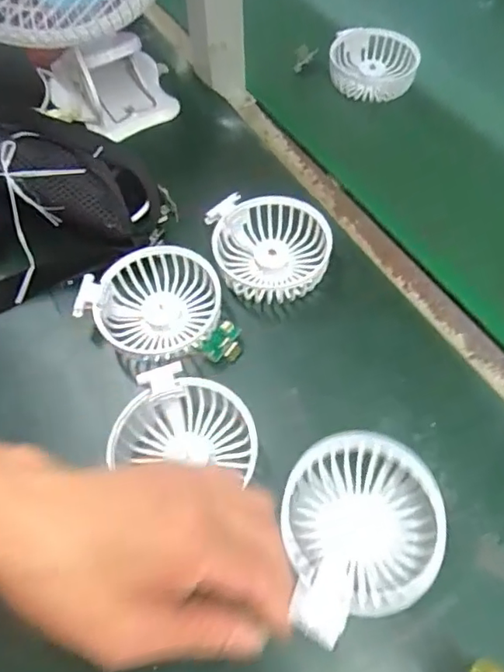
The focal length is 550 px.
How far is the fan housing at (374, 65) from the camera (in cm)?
57.4
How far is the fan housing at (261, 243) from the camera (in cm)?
43.2
